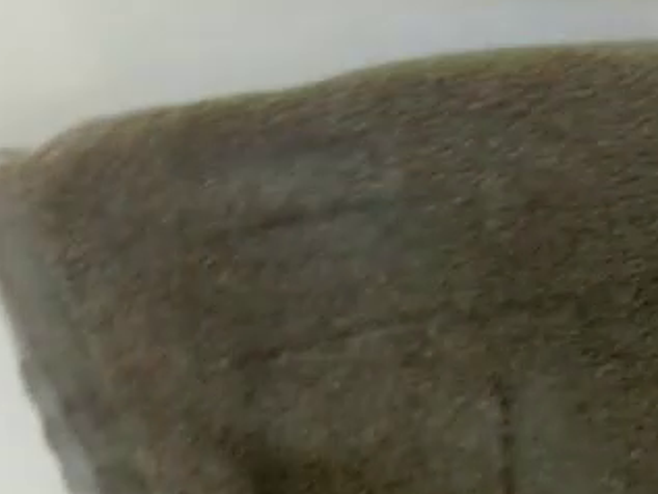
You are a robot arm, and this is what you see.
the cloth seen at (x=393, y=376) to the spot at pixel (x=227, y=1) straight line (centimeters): 8.1
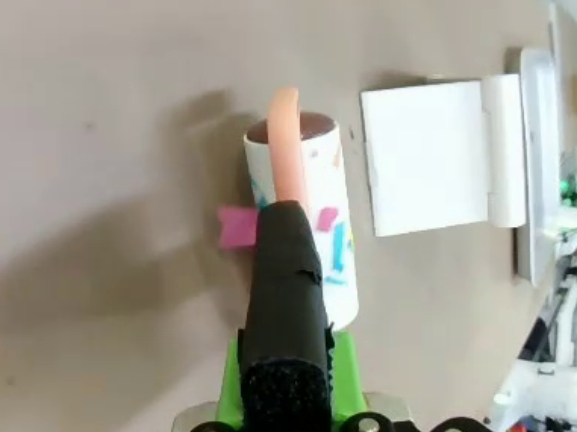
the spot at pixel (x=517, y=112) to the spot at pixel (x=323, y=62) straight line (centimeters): 14.1
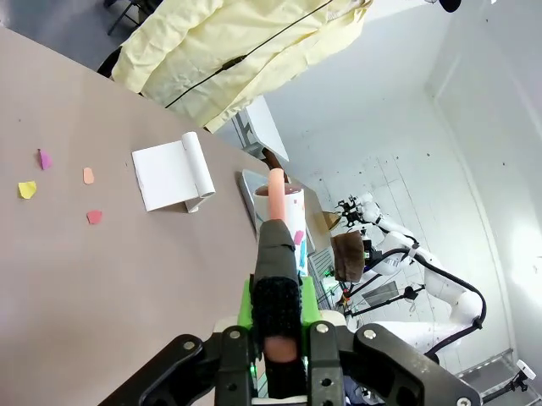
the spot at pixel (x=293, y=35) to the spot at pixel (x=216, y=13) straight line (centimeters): 20.9
